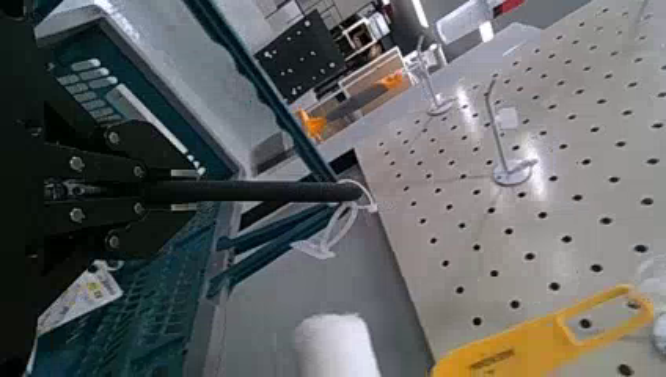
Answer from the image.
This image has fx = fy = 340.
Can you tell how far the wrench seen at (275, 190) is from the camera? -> 14.8 cm
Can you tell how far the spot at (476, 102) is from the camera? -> 42.6 cm
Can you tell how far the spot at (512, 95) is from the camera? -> 39.9 cm
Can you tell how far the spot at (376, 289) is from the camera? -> 35.1 cm
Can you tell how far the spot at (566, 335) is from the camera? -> 14.0 cm
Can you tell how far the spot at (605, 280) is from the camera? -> 21.9 cm
